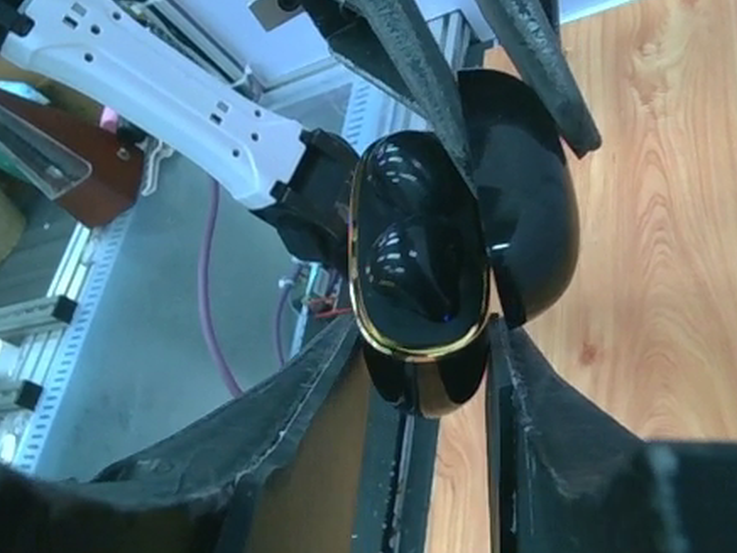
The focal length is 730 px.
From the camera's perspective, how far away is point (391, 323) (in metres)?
0.11

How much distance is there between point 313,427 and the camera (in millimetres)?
98

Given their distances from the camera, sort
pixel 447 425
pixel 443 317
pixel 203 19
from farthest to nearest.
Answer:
pixel 203 19, pixel 447 425, pixel 443 317

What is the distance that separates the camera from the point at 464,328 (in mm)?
110

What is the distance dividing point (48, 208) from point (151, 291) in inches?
103.24

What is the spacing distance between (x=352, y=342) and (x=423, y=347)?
2.3 centimetres

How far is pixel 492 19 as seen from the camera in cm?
11.9

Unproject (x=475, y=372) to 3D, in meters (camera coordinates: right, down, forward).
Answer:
(0.018, 0.016, 0.118)

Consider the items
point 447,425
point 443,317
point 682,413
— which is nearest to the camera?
point 443,317

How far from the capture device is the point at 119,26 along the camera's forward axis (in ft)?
1.59

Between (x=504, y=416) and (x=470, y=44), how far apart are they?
74.1cm

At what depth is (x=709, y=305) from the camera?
46.2 cm

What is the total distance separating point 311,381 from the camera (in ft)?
0.35

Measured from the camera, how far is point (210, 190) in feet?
2.93

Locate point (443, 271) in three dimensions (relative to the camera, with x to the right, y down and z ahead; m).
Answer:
(0.012, -0.001, 0.112)

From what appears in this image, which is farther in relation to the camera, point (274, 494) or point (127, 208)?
point (127, 208)

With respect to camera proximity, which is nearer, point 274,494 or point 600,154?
point 274,494

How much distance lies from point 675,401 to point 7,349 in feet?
2.72

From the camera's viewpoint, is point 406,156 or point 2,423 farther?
point 2,423

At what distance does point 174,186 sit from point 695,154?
651 mm

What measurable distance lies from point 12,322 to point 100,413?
0.25 meters

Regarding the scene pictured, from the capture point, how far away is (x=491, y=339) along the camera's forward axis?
122mm

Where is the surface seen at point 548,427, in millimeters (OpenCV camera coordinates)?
(21, 18, 85)
